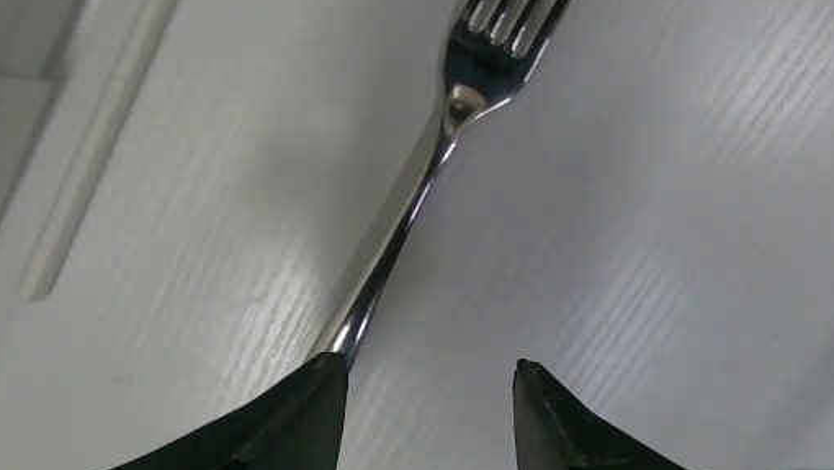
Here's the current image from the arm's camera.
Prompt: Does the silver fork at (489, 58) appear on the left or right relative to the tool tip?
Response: Pretty sure it's right.

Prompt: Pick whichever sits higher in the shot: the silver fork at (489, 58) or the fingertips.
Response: The silver fork at (489, 58) is higher in the shot.

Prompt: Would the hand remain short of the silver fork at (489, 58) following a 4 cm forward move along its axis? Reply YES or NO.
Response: YES

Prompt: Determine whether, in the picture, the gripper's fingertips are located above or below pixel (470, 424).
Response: The gripper's fingertips appear above pixel (470, 424) in the picture.

